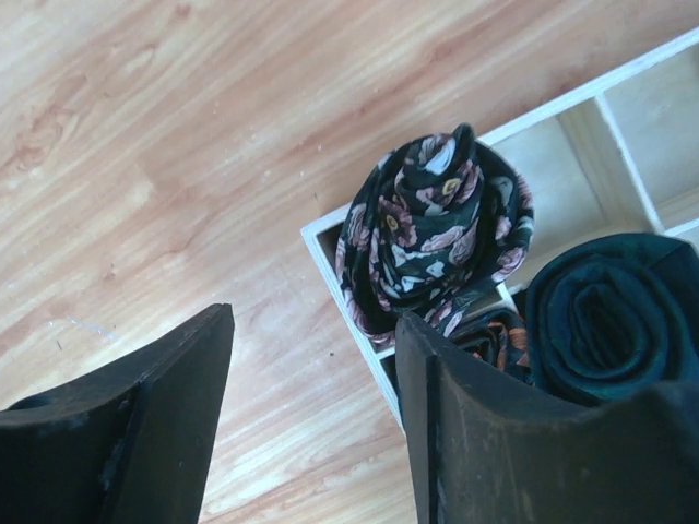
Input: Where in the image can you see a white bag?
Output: I can't tell, because I don't see any white bag.
